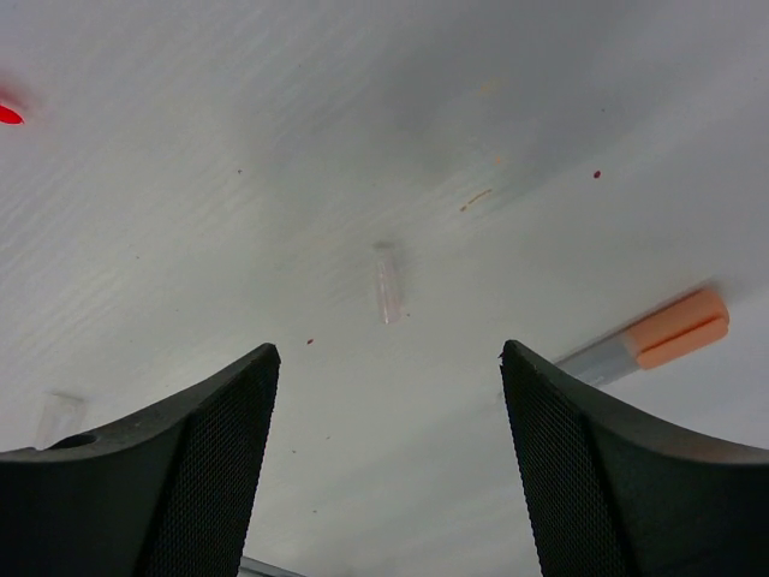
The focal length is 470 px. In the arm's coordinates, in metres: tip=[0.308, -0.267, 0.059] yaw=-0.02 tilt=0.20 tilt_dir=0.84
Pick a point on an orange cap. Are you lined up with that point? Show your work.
Orange cap: at (695, 321)
Where the gripper would land: (370, 257)
Error right in the image: about 0.146 m
Error up in the image: about -0.040 m
Image right, in the arm's axes = (cos(yaw), sin(yaw)) = (cos(-0.02), sin(-0.02)) = (1.000, -0.020)
Image up, in the arm's axes = (-sin(yaw), cos(yaw)) = (0.020, 1.000)
Move = error right * image right + error up * image up = 0.146 * (1.000, -0.020) + (-0.040) * (0.020, 1.000) = (0.145, -0.043) m
New position = tip + move = (0.308, -0.267) + (0.145, -0.043) = (0.453, -0.310) m
Distance to move = sqrt(0.145^2 + (-0.043)^2) = 0.151 m
Lined up (within 0.02 m)? 0.151 >= 0.02, so no
